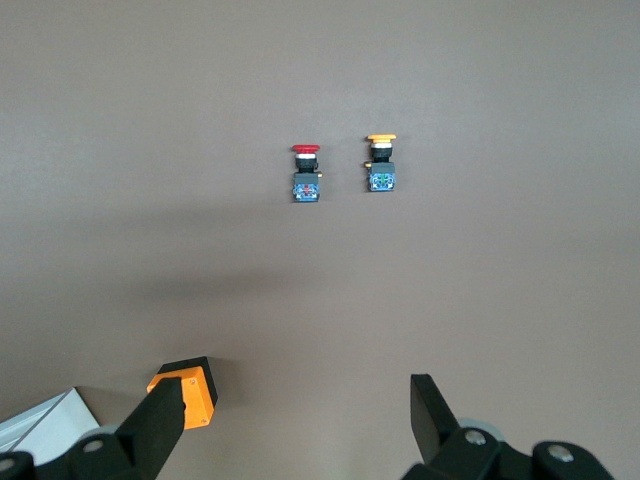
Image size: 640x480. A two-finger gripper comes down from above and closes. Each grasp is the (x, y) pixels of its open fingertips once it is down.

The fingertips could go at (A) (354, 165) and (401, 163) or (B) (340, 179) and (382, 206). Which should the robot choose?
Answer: A

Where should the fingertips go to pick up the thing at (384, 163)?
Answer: [[358, 164], [397, 162]]

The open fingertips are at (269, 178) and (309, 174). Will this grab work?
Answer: No

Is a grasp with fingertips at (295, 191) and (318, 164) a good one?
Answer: No

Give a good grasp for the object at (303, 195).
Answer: [[287, 173], [327, 174]]

